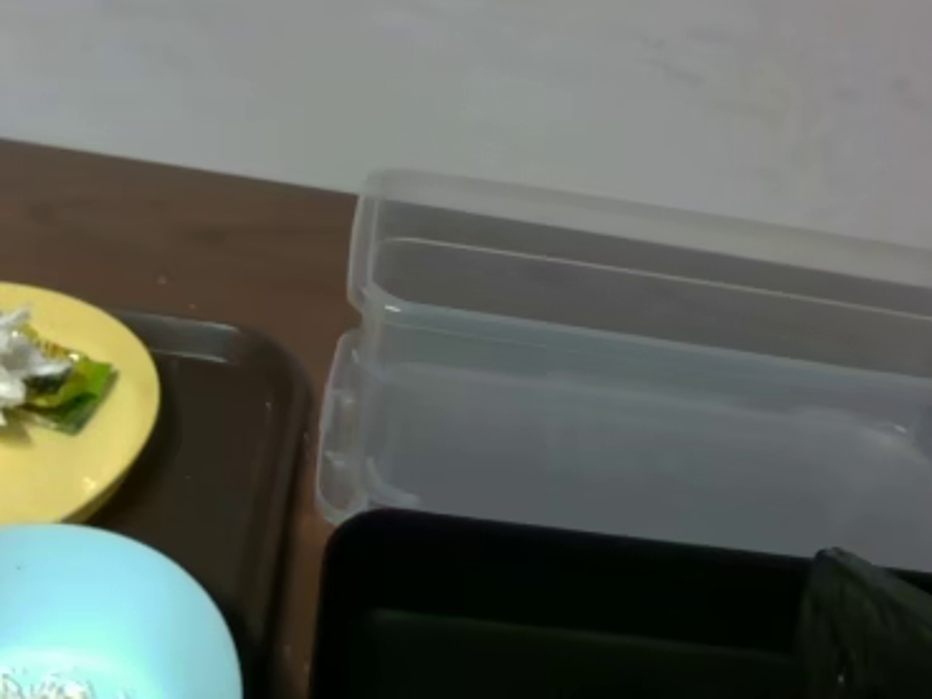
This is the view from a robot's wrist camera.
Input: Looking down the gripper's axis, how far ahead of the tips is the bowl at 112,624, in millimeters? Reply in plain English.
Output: Projected onto the approach axis, the distance from the fingertips to the bowl at 112,624 comes to 116 millimeters.
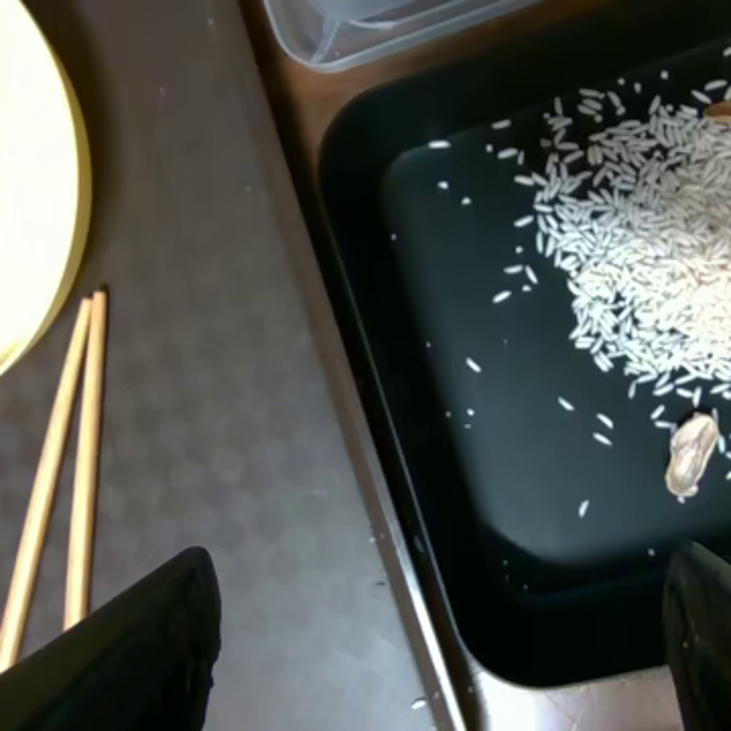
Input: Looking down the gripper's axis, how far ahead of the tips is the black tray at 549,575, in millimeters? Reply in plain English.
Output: Projected onto the approach axis, the distance from the fingertips to the black tray at 549,575 comes to 110 millimeters.
